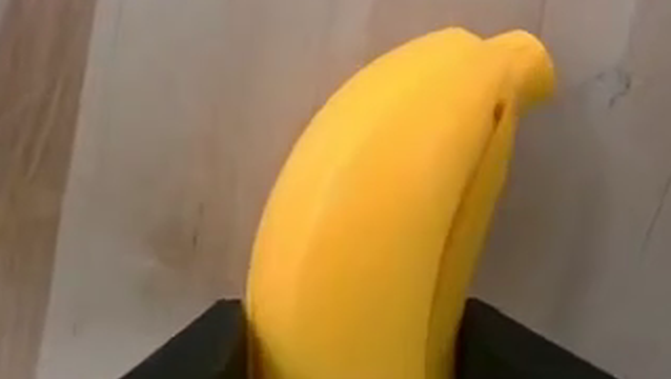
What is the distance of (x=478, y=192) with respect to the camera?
3.90 inches

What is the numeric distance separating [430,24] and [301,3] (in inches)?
0.89

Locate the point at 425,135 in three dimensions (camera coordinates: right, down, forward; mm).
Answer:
(12, -7, 92)

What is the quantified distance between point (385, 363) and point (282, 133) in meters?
0.048

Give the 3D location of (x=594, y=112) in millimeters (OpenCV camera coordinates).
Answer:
(47, -14, 127)

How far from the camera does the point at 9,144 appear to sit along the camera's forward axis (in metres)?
0.113

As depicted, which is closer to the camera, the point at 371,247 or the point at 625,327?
the point at 371,247

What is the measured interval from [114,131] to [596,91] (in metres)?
0.086

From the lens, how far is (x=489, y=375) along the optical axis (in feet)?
0.282

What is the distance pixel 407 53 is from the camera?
10.1 cm

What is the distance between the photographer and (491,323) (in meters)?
0.096

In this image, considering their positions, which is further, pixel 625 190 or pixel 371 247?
pixel 625 190

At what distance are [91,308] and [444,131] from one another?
2.82 inches

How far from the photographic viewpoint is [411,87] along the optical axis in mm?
95

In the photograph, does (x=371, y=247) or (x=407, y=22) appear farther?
(x=407, y=22)

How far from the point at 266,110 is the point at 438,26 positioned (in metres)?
0.033

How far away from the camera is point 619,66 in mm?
127

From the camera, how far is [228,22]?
115 millimetres

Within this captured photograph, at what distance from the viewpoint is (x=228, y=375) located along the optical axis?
0.261 feet

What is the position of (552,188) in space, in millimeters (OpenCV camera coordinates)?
(40, 0, 127)
